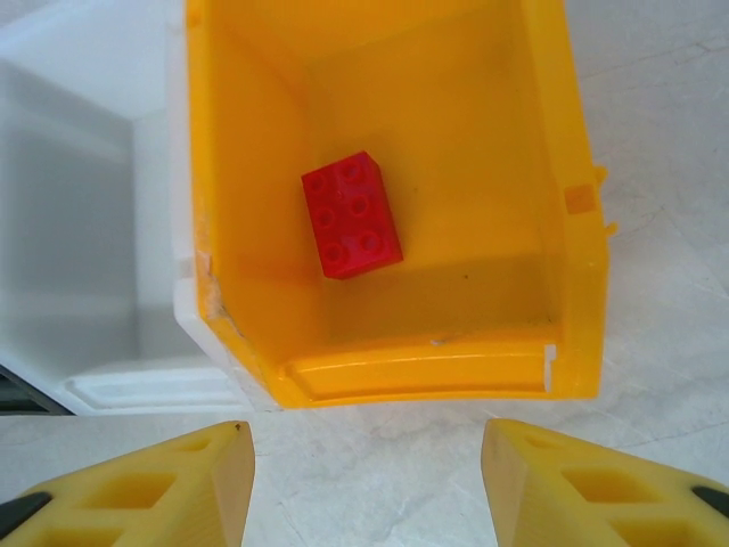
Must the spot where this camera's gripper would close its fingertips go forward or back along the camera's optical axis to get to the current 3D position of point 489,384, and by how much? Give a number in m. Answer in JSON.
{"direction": "forward", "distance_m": 0.060}

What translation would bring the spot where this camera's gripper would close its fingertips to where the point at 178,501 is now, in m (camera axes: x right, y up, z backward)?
(-0.026, 0.004, 0.032)

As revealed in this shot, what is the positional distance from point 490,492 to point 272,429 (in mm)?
155

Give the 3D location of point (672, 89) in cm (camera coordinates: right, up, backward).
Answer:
(12.2, 7.2, -17.2)

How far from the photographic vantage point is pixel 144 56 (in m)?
0.207

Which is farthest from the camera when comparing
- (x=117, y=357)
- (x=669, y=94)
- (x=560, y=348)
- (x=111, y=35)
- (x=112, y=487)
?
(x=117, y=357)

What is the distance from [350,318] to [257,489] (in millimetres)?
99

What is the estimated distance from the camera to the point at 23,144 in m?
0.213

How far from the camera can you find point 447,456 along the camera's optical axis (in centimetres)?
19.1

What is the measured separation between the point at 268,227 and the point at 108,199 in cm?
13.5

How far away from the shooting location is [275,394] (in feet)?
0.578

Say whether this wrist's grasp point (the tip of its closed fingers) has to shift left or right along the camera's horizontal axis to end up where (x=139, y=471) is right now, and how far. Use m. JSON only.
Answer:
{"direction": "left", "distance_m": 0.036}

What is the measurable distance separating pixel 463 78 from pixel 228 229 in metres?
0.124

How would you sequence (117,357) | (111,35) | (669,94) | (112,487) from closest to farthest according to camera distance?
(112,487) < (669,94) < (111,35) < (117,357)

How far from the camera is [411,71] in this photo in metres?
0.207

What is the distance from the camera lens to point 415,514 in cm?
19.4

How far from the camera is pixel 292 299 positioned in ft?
0.611

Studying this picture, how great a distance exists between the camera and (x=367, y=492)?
0.663 ft

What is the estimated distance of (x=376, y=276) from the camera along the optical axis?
0.672ft

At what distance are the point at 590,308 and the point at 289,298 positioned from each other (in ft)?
0.368

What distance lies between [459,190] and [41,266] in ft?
0.655

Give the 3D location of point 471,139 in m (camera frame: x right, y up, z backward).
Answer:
(0.049, 0.059, -0.195)

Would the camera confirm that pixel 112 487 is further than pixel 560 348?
No

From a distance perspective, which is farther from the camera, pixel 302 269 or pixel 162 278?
pixel 162 278

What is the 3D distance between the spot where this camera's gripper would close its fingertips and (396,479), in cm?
12.0

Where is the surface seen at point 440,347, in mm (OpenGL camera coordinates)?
(27, -24, -149)

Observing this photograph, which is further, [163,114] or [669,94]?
[163,114]
